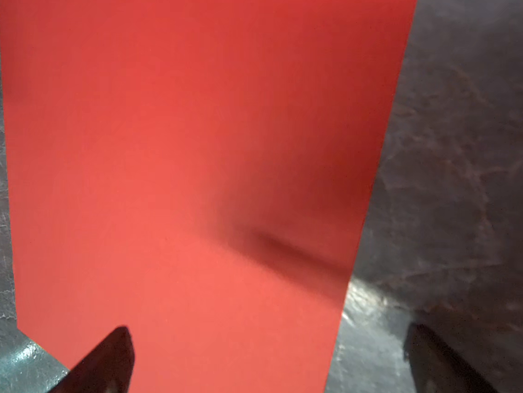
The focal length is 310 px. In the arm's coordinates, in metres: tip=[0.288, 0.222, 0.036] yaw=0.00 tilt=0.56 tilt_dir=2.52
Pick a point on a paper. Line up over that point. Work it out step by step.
Paper: at (195, 115)
Where the gripper would land: (299, 305)
Gap right in the picture: about -0.044 m
Gap up in the picture: about 0.066 m
Picture right, in the arm's axes = (cos(yaw), sin(yaw)) = (cos(0.00), sin(0.00)) = (1.000, 0.000)
Picture up, in the arm's axes = (-sin(yaw), cos(yaw)) = (0.000, 1.000)
Move = gap right * picture right + gap up * picture up = -0.044 * (1.000, 0.000) + 0.066 * (0.000, 1.000) = (-0.044, 0.066) m
Goal = tip + move = (0.288, 0.222) + (-0.044, 0.066) = (0.244, 0.288) m
Distance to move = sqrt((-0.044)^2 + 0.066^2) = 0.079 m
Lined up already (within 0.02 m)? 0.079 >= 0.02, so no
